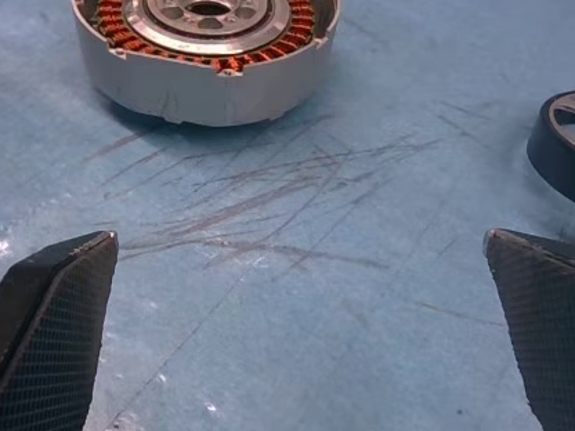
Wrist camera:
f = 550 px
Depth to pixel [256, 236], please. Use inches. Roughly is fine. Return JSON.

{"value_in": 7}

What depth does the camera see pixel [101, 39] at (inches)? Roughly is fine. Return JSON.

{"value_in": 7}

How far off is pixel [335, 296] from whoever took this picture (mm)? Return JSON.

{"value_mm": 166}

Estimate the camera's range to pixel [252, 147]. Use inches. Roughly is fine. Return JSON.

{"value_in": 8}

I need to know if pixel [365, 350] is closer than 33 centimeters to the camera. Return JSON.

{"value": true}

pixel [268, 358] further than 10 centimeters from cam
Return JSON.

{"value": true}

